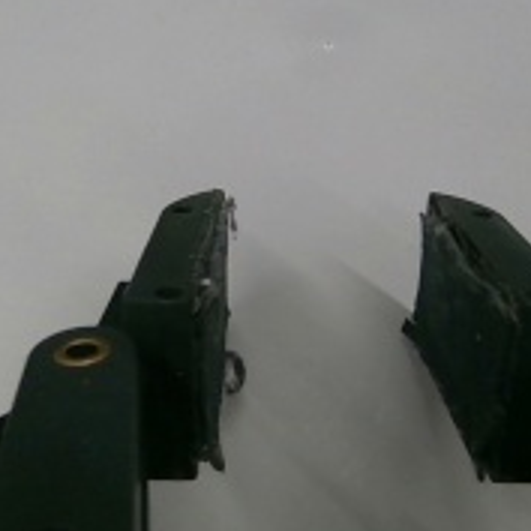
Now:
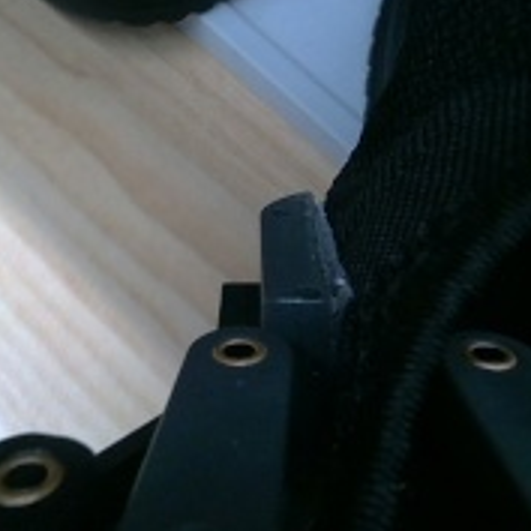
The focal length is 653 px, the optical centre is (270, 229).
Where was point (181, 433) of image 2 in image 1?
on the gripper
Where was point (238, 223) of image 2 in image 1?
out of view
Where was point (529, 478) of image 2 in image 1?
on the gripper
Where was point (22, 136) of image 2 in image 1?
out of view
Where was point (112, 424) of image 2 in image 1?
out of view
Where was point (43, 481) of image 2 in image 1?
on the gripper
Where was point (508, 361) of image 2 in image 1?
on the gripper
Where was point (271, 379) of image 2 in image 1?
on the gripper
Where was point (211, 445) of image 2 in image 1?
on the gripper
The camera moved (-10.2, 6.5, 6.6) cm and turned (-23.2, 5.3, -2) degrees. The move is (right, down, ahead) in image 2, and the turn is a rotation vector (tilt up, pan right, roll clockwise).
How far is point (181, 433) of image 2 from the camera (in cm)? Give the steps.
Match in image 1: it moves with the camera, so can't triangulate
Depth: about 6.2 cm
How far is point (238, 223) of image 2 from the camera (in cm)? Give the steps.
Match in image 1: out of view, so can't triangulate
Depth: about 17.9 cm
